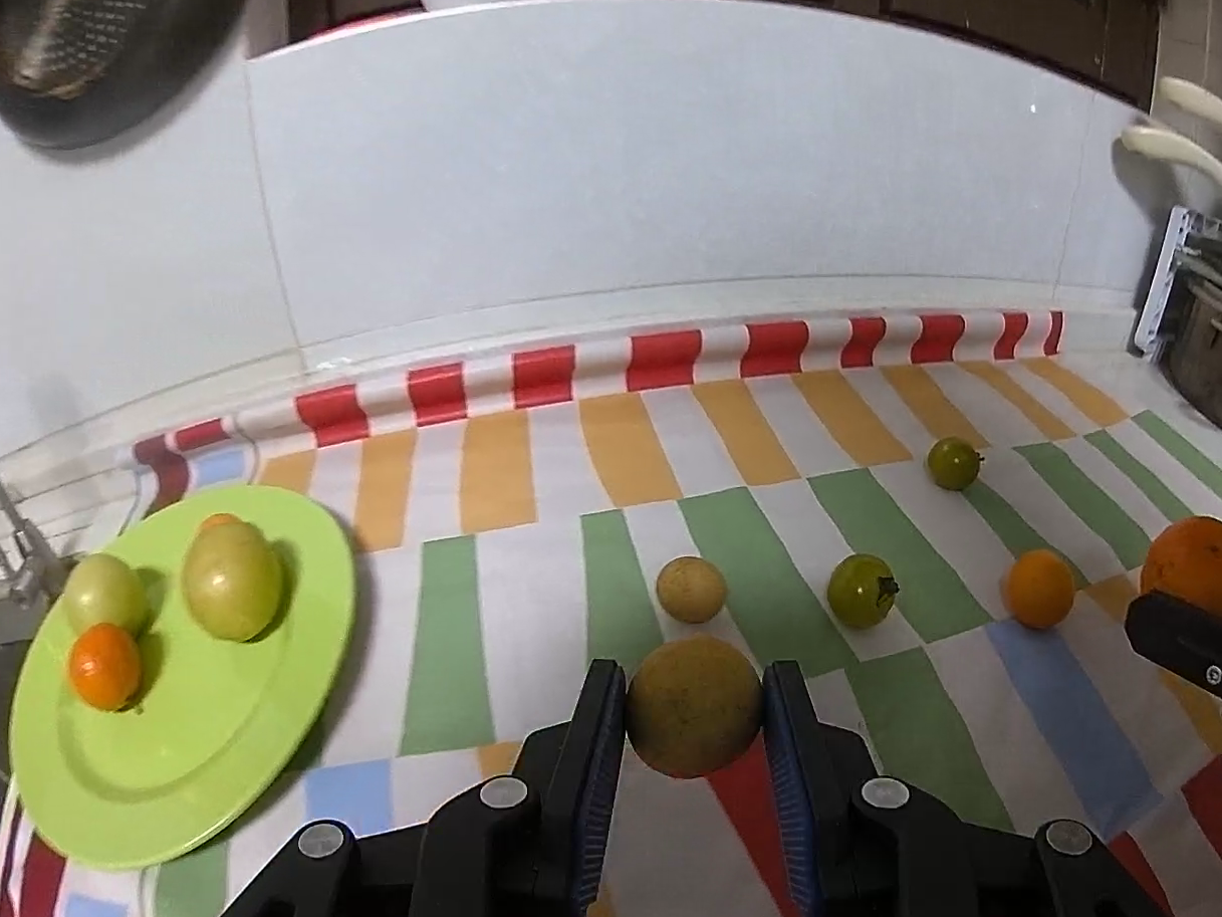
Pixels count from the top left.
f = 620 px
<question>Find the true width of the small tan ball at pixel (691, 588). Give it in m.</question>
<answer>Roughly 0.027m.</answer>
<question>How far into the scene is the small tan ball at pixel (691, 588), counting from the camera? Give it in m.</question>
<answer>Roughly 0.237m.</answer>
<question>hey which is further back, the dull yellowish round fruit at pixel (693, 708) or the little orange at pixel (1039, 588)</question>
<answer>The little orange.</answer>
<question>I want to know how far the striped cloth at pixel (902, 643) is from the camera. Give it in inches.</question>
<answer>Roughly 9.4in.</answer>
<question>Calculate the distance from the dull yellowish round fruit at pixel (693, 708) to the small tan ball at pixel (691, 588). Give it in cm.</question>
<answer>Roughly 12.8cm.</answer>
